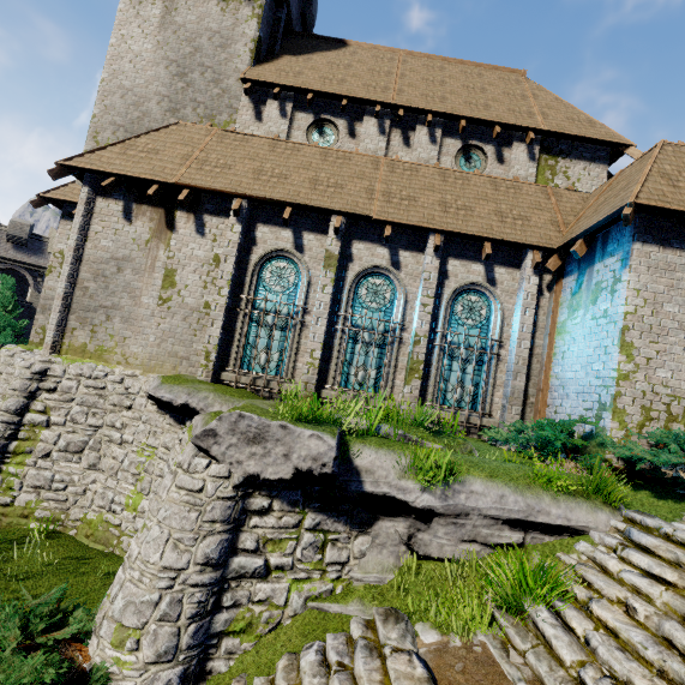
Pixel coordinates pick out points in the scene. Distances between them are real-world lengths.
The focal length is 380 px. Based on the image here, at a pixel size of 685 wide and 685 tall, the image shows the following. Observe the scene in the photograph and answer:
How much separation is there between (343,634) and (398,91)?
59.2 feet

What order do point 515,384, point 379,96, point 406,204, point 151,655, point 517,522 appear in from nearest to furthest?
1. point 151,655
2. point 517,522
3. point 515,384
4. point 406,204
5. point 379,96

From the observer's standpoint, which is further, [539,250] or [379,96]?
[379,96]

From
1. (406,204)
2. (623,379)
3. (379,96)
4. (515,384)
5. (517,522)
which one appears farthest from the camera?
(379,96)

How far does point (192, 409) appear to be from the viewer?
8984 millimetres

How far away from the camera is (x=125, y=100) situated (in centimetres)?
1574

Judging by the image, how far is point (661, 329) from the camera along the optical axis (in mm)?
8680

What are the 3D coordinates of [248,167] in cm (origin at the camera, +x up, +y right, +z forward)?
(566, -303, 1263)

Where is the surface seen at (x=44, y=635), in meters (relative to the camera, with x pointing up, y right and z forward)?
(-4.07, -4.13, 5.26)

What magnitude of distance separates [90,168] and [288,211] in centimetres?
602

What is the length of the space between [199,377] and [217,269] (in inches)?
132

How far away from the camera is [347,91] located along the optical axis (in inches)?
607

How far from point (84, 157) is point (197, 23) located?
8645mm

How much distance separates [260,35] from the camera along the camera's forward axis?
640 inches

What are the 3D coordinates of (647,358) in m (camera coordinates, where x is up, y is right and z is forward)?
(-0.36, 6.90, 8.61)

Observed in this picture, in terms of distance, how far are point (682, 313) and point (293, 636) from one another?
1040cm

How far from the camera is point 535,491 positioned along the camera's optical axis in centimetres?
646

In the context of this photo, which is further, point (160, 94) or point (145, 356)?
point (160, 94)

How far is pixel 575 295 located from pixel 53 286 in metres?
18.1

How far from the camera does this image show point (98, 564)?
28.1ft

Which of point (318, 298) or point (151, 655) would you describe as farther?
point (318, 298)

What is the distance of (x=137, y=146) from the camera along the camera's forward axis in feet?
41.8

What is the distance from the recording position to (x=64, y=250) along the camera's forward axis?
15.1 metres
